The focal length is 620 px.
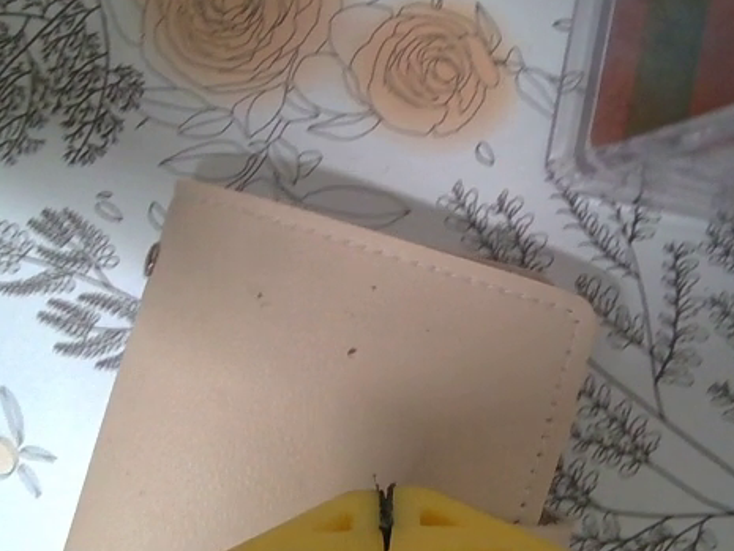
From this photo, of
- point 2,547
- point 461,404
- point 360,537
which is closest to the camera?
point 360,537

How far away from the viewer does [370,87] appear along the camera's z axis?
0.401 feet

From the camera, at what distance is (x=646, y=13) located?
10.4 cm

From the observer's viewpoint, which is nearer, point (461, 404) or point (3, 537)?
point (461, 404)

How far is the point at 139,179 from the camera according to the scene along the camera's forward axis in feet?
0.41

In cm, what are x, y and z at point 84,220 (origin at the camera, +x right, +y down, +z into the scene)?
(-5.7, -1.1, 12.5)

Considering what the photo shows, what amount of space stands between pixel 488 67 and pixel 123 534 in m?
0.11

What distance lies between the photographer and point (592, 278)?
0.12 meters

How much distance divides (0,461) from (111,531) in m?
0.03

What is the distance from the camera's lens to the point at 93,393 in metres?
0.12

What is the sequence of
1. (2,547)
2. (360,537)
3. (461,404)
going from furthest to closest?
(2,547), (461,404), (360,537)

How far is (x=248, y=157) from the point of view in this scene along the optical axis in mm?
123

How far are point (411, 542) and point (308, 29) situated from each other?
0.10 metres

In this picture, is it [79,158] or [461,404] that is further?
[79,158]

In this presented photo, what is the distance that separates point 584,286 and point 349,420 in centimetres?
5.1

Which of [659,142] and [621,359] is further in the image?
[621,359]

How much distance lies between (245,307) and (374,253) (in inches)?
0.94

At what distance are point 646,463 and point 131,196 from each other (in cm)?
11.2

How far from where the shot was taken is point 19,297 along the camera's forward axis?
0.12m

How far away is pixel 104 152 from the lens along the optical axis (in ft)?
0.41

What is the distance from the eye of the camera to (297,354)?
0.10 meters

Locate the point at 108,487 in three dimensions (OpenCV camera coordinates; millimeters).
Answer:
(-45, 37, 107)

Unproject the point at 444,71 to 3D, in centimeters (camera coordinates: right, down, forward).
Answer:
(1.5, -4.0, 12.1)
